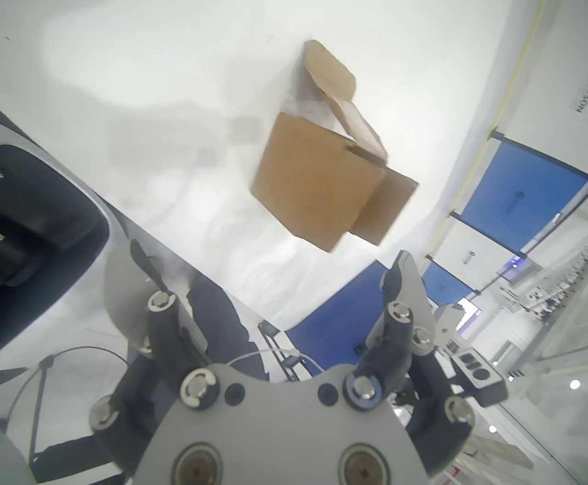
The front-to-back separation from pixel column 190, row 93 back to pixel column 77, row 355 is 87.6 cm.
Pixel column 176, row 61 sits 13.4 cm from the camera.
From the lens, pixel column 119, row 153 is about 14.7 cm away.
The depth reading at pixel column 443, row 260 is 432.7 cm.
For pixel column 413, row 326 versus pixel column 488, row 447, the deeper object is pixel column 488, row 447.
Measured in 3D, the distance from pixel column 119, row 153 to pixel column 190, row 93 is 6.5 cm.
